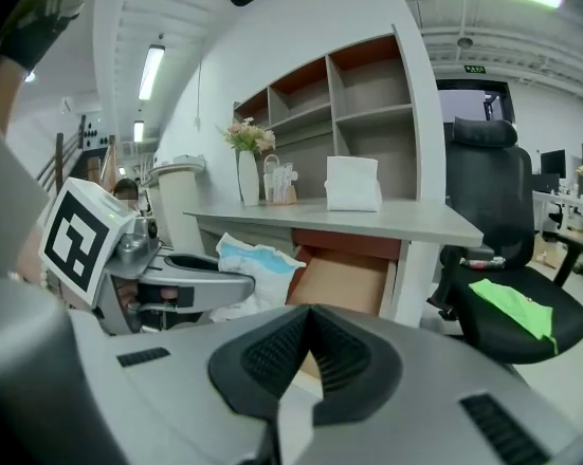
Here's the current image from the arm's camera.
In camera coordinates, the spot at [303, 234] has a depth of 31.2 cm.
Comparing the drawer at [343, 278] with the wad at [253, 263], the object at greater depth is the drawer.
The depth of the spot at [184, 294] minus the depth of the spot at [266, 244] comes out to -27.3 cm.
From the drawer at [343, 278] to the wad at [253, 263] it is 20.0 cm.
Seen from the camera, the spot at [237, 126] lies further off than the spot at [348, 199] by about 22.4 cm.
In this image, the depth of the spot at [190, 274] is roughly 12.9 cm.
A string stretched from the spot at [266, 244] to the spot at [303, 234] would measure 12.0 cm.
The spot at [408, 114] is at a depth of 32.7 cm.
